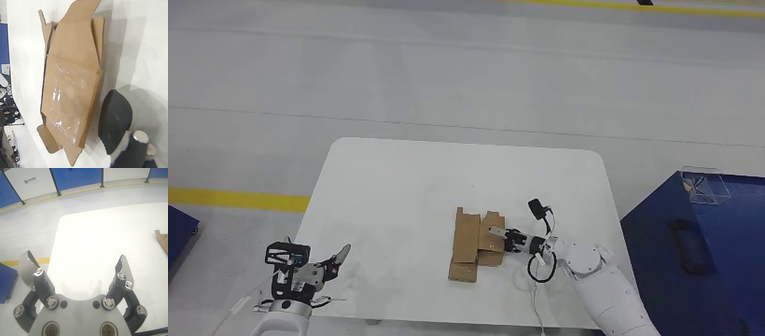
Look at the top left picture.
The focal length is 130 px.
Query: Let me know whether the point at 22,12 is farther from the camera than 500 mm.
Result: No.
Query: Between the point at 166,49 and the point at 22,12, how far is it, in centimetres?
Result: Approximately 38.0 cm.
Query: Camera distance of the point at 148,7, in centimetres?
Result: Approximately 10.6 cm.
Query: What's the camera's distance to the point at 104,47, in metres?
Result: Approximately 0.139 m.
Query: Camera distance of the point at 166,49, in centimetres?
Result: Approximately 10.0 cm.
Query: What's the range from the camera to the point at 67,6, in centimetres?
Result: Approximately 18.2 cm.
